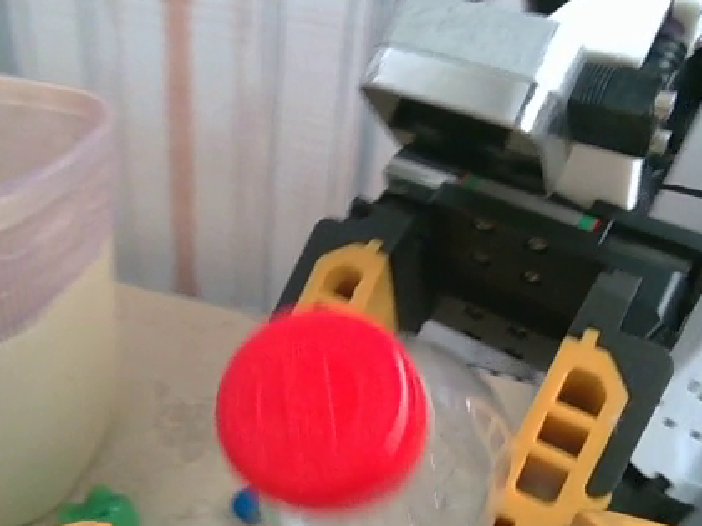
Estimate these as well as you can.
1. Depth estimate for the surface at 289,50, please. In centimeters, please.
71.1 centimetres
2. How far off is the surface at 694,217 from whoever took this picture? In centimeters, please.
68.9 centimetres
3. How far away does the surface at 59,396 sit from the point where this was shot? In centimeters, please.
49.3 centimetres
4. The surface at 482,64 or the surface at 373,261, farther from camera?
The surface at 373,261
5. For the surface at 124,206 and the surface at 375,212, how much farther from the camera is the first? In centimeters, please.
66.4 centimetres
